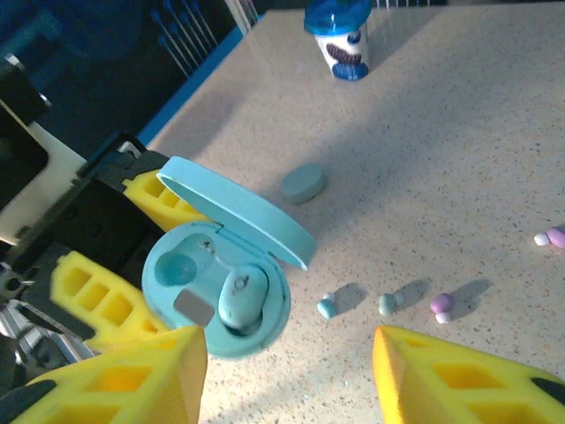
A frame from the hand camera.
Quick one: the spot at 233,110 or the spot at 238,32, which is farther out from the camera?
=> The spot at 238,32.
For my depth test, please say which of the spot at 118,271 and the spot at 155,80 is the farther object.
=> The spot at 155,80.
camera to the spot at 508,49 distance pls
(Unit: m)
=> About 0.458 meters.
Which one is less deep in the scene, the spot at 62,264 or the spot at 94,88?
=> The spot at 62,264.
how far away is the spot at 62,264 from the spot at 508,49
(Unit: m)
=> About 0.560 meters.
